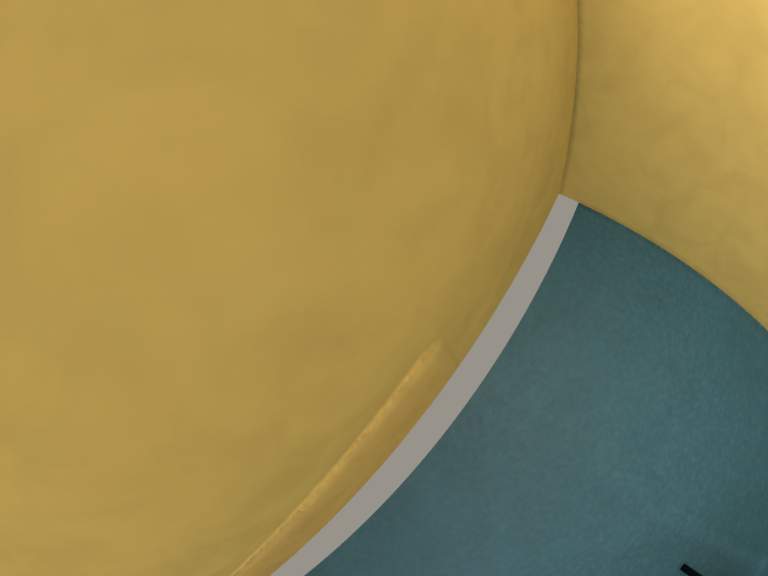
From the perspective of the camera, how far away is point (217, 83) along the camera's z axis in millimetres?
204

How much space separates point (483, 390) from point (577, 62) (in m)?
2.236

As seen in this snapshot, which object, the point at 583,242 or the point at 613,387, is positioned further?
the point at 583,242

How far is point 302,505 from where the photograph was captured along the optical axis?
1019 millimetres

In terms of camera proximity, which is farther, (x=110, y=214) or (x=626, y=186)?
(x=626, y=186)

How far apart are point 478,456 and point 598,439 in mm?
856

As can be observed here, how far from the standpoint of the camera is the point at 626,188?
1576 millimetres

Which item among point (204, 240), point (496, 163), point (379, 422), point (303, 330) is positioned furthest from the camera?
point (379, 422)

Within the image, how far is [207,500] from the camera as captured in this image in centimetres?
48.6

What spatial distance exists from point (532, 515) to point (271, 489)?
1719mm

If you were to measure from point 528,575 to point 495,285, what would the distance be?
6.848ft

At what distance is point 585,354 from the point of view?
1654 mm

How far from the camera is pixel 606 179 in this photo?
167.1 cm

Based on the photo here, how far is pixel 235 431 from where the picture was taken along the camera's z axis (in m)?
0.471

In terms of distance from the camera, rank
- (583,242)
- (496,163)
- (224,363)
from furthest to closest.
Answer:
(583,242) → (496,163) → (224,363)

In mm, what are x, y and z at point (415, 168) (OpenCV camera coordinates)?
(60, -226, 516)

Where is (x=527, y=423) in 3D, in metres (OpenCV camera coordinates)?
(0.955, 0.902, 1.625)

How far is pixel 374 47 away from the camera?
0.306 m

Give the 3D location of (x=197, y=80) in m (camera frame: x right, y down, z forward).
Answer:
(-0.179, -0.199, 0.187)

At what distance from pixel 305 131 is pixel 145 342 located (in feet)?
1.078

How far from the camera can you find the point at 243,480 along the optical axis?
56.9 cm

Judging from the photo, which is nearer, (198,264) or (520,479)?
(198,264)

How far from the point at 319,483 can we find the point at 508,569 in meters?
1.592
